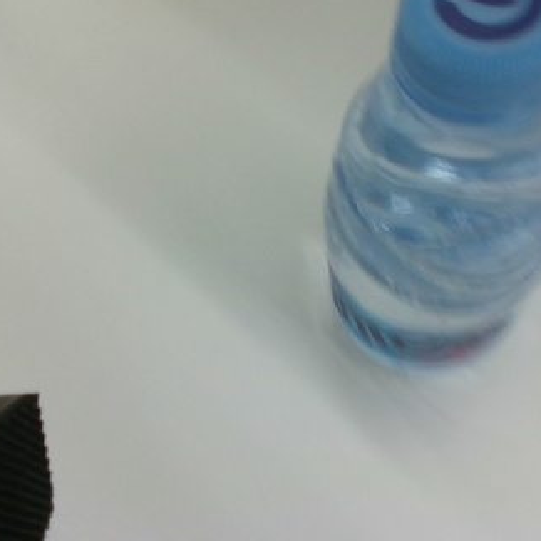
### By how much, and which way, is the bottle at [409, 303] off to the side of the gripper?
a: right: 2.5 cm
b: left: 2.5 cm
a: right: 2.5 cm

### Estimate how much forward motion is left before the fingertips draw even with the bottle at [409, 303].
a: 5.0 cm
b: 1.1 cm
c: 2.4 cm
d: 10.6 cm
d: 10.6 cm

